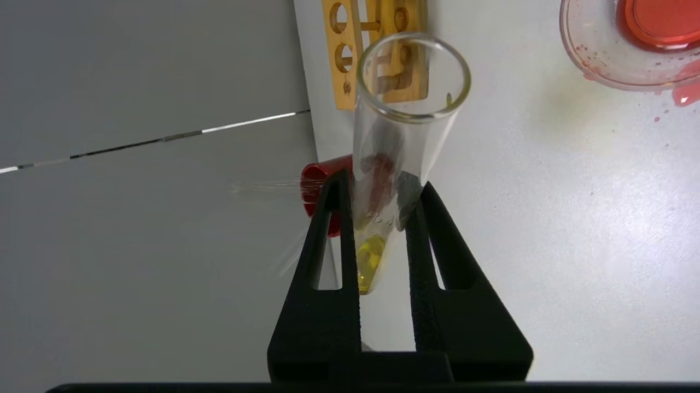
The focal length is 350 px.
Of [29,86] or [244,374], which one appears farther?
[244,374]

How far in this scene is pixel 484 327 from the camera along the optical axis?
0.071m

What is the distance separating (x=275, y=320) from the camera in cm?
54.3

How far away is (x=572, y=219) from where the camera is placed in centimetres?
26.6

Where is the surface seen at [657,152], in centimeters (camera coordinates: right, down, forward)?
(19.1, -2.6, 21.4)

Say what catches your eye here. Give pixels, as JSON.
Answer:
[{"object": "little yellow liquid", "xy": [370, 258]}]

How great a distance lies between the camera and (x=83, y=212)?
376 millimetres

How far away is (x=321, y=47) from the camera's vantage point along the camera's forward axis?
0.440 meters

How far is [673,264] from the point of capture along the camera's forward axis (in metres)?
0.225

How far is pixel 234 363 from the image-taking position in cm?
51.3

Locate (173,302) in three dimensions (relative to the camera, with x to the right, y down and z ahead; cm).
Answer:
(-22.0, 13.8, 44.7)

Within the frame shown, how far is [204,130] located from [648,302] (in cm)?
45.6

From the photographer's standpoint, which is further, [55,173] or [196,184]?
[196,184]

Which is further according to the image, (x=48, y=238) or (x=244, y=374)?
(x=244, y=374)

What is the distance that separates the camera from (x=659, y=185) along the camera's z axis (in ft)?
0.716

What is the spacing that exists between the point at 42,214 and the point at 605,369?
0.536 m

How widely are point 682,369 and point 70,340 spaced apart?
0.555 m

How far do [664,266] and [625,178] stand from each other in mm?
63
